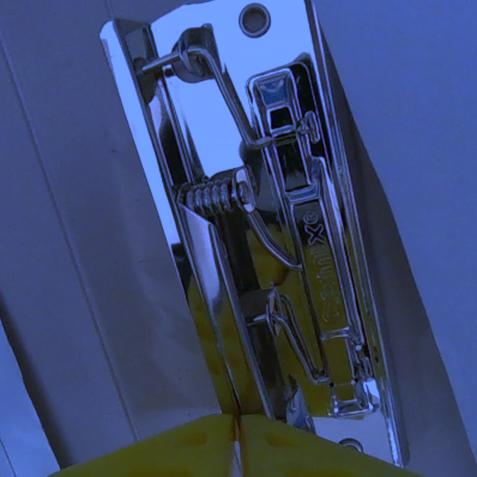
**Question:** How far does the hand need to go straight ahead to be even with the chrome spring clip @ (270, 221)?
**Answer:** approx. 0.6 inches

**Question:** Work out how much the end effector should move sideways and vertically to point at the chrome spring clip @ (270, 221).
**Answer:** right: 0.2 inches / up: 1.6 inches

